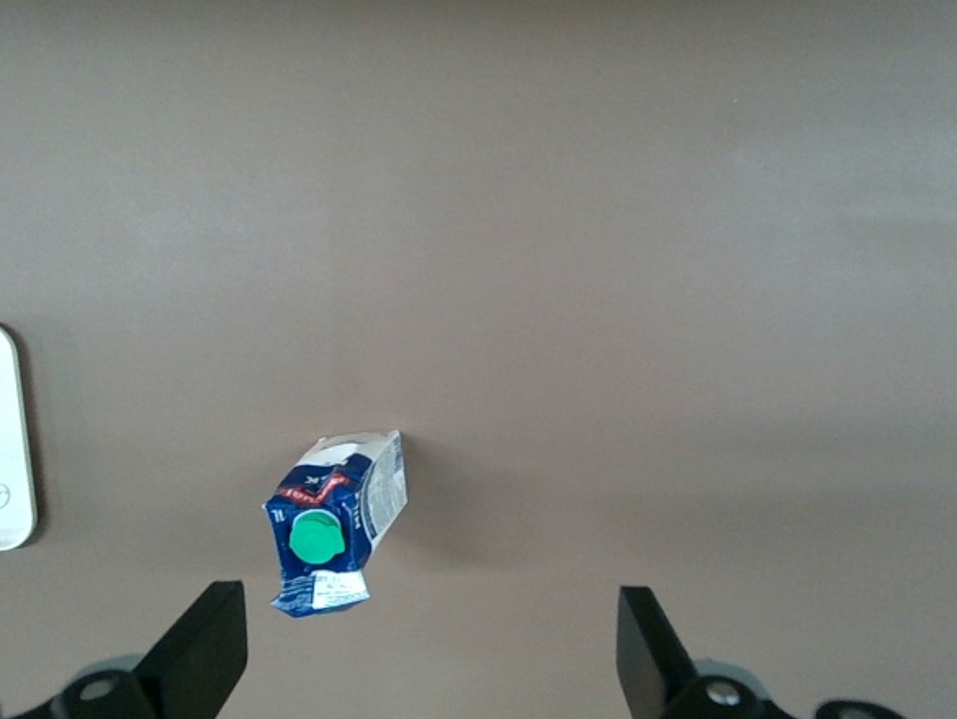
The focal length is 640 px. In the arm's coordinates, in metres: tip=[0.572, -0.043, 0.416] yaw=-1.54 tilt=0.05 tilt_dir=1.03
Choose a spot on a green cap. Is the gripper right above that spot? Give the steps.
Green cap: pixel (318, 541)
Where the gripper would land: (483, 396)
Gap right in the image ≈ -0.099 m
Gap up in the image ≈ -0.066 m
Image right, in the arm's axes = (cos(yaw), sin(yaw)) = (cos(-1.54), sin(-1.54)) = (0.031, -1.000)
Image up, in the arm's axes = (-sin(yaw), cos(yaw)) = (1.000, 0.031)
Move = gap right × image right + gap up × image up = -0.099 × (0.031, -1.000) + (-0.066) × (1.000, 0.031) = (-0.069, 0.097) m
New position = tip + move = (0.572, -0.043) + (-0.069, 0.097) = (0.503, 0.054) m
Distance to move = √((-0.069)² + 0.097²) = 0.119 m
Lined up (within 0.02 m)? 0.119 ≥ 0.02, so no
